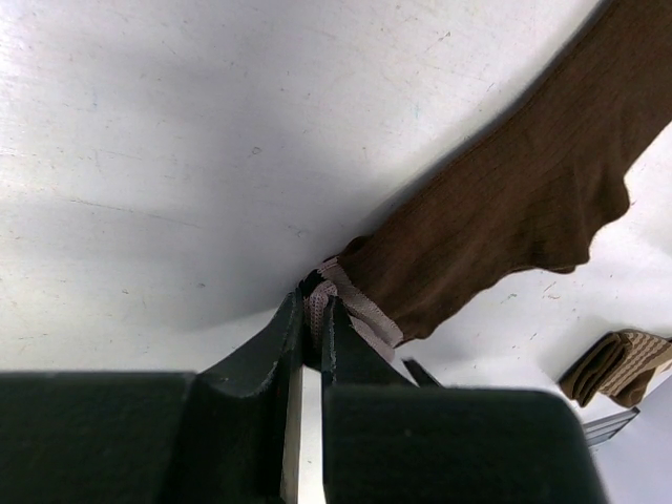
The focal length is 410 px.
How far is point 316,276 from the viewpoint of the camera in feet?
0.48

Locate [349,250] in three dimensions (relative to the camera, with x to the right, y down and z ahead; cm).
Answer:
(0.5, -0.2, 14.7)

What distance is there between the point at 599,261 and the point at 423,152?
17.3 cm

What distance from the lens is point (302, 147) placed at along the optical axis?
0.12 meters

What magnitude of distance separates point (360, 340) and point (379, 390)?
0.07 m

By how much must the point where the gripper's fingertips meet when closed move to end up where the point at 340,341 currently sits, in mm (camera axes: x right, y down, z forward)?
(7, 3, -52)

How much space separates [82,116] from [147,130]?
13 millimetres

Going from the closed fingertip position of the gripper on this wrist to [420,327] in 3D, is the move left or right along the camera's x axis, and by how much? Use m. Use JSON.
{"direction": "right", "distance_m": 0.045}

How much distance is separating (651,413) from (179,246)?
2.577 feet

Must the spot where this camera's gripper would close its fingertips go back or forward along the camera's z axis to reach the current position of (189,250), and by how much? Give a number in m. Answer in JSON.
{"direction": "back", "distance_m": 0.027}

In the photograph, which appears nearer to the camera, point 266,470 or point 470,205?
point 266,470

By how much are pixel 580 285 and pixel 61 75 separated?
0.904ft

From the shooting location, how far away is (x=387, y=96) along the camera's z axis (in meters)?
0.12

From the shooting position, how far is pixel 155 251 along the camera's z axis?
0.386ft

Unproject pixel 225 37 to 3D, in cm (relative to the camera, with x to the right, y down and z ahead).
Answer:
(-2.4, -4.8, 9.1)

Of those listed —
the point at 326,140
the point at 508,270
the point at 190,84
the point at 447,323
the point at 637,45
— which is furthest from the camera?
the point at 447,323

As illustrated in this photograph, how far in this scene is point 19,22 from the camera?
0.08 m

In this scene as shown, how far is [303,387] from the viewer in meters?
0.08

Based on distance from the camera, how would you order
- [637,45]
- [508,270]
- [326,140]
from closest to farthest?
[326,140], [637,45], [508,270]

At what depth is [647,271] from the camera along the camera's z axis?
28.6 centimetres

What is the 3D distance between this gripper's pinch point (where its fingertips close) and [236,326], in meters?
0.03

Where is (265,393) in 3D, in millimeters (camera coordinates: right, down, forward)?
(-11, 22, 64)

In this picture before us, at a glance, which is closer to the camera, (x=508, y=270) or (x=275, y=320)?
(x=275, y=320)

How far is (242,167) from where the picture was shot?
0.369ft

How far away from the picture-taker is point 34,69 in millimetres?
81

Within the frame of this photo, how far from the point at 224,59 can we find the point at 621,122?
153 mm

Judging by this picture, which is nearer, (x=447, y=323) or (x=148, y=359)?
(x=148, y=359)
